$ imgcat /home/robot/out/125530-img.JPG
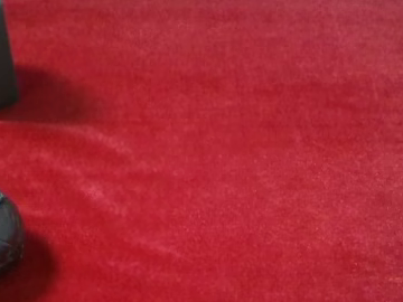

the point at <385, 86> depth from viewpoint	22.3 in
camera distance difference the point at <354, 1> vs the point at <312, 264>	8.0 in
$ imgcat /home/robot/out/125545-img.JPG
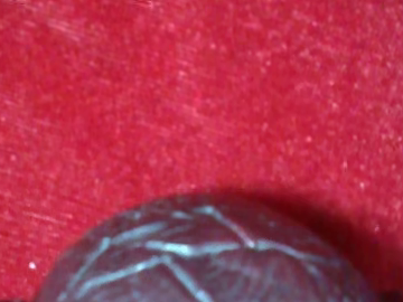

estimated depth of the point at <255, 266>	3.6 in
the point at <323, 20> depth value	4.6 in
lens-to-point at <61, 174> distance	5.0 in
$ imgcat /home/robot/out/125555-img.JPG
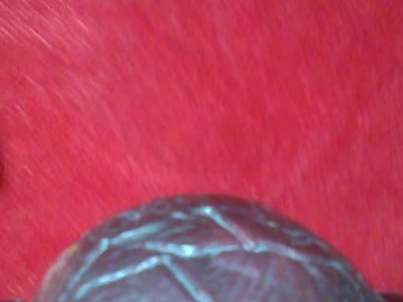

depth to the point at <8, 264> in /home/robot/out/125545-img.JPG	5.2 in
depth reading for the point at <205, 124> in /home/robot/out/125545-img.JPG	4.8 in
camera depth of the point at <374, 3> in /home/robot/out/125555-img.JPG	10.0 in
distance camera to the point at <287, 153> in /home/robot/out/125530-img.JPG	19.9 in
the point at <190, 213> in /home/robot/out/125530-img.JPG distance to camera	18.2 in
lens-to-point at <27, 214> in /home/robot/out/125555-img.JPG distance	10.5 in
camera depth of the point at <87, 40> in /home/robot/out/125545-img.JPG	4.7 in
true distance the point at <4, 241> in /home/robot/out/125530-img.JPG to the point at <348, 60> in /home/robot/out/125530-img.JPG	13.3 in
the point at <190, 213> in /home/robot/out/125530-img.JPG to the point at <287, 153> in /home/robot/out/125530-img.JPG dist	3.7 in
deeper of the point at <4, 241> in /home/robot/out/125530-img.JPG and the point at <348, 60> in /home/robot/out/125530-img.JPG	the point at <348, 60> in /home/robot/out/125530-img.JPG
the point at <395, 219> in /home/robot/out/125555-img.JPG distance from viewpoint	10.5 in
